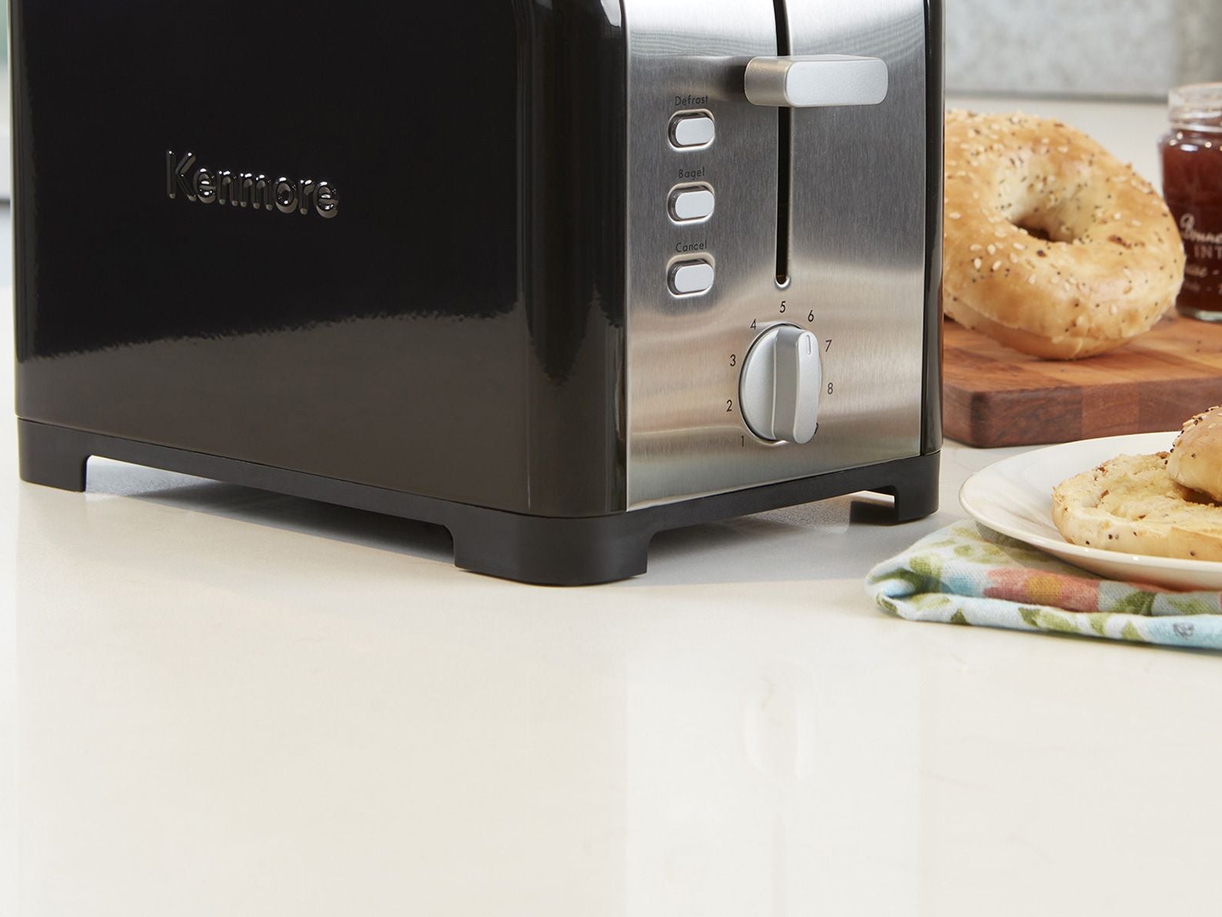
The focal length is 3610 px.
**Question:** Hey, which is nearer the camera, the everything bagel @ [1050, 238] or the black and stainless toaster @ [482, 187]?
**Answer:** The black and stainless toaster

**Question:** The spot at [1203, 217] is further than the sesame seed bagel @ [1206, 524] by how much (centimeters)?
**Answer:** 35.3 cm

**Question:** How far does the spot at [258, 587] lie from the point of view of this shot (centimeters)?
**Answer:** 106.5 cm

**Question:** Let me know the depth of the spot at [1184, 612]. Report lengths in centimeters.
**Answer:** 102.2 cm

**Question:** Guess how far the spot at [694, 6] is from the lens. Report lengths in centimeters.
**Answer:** 106.0 cm

